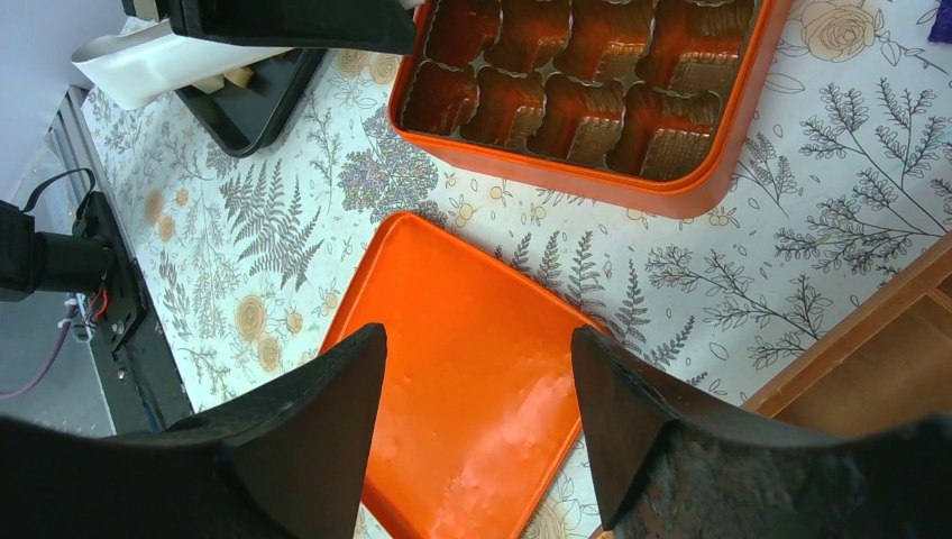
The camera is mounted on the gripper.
Pulling the black tray at (243, 115) toward the side edge of the photo it's closest to: right or left?
(a) left
(b) right
Answer: a
A vertical line starts at the photo's centre and slides sideways. To reach a side edge without ever crossing the black tray at (243, 115), which way should it slide, right or left?
(a) left
(b) right
Answer: b
